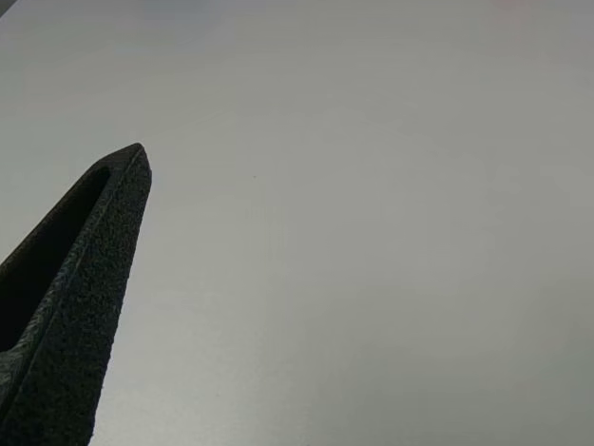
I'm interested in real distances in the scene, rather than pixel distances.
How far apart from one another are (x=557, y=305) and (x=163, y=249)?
179 millimetres

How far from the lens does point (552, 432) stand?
217 millimetres

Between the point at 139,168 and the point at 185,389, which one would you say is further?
the point at 185,389

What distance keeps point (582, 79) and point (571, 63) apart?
0.020 metres

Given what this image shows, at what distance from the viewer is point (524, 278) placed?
26.5 centimetres

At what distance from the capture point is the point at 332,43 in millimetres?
423

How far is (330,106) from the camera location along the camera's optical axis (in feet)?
1.205

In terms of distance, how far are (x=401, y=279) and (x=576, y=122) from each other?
157 mm

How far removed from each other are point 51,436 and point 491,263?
224mm

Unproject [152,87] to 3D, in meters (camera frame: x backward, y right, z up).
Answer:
(-0.398, -0.092, 0.087)

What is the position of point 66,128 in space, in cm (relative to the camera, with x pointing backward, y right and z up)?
(-37.1, -13.5, 5.6)

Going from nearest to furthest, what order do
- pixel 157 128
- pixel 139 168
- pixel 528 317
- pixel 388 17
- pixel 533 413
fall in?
pixel 139 168 → pixel 533 413 → pixel 528 317 → pixel 157 128 → pixel 388 17

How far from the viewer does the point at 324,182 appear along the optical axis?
32.0cm

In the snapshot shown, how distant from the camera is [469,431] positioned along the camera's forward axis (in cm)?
22.1

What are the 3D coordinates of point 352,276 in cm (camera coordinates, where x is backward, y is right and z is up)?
(-27.5, 2.5, -2.3)

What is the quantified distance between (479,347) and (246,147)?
0.171 meters

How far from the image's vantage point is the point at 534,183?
30.6 cm

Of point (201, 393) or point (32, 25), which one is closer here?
point (201, 393)

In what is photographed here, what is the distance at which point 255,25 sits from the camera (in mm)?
450

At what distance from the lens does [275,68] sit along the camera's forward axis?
40.3cm

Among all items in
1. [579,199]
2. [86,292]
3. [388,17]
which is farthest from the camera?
[388,17]

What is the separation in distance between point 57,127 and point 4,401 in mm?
329
